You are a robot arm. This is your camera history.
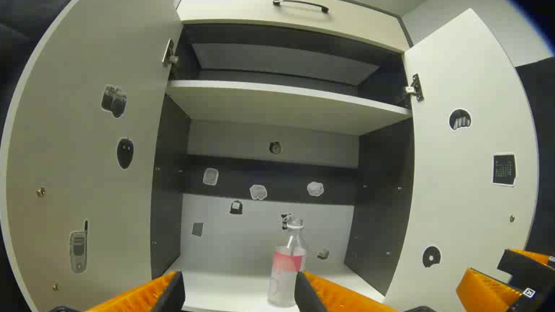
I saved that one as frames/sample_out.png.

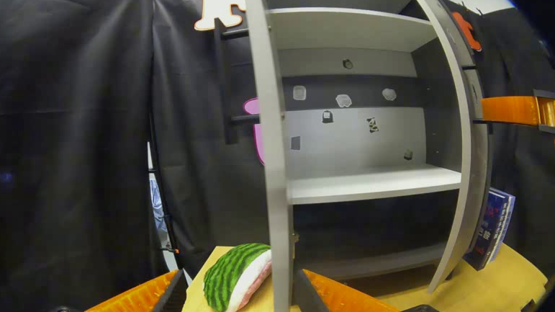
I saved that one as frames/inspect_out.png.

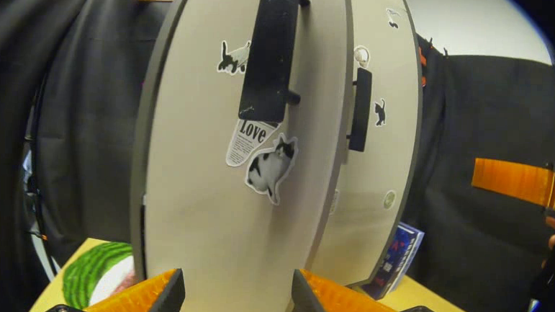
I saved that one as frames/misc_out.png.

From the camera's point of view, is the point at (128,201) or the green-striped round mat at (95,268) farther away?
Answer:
Of the green-striped round mat at (95,268) and the point at (128,201), the more remote from the camera is the point at (128,201).
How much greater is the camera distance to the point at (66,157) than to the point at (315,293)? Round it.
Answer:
Compared with the point at (315,293), the point at (66,157) is farther from the lens by 32cm.
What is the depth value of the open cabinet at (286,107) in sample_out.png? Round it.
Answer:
The open cabinet at (286,107) in sample_out.png sits 45cm from the camera.
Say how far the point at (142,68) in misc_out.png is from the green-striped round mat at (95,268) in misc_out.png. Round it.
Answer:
A string stretched from the point at (142,68) in misc_out.png to the green-striped round mat at (95,268) in misc_out.png would measure 57cm.
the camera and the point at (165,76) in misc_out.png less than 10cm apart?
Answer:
No
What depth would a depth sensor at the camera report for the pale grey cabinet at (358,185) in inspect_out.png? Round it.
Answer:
The pale grey cabinet at (358,185) in inspect_out.png has a depth from the camera of 45cm.
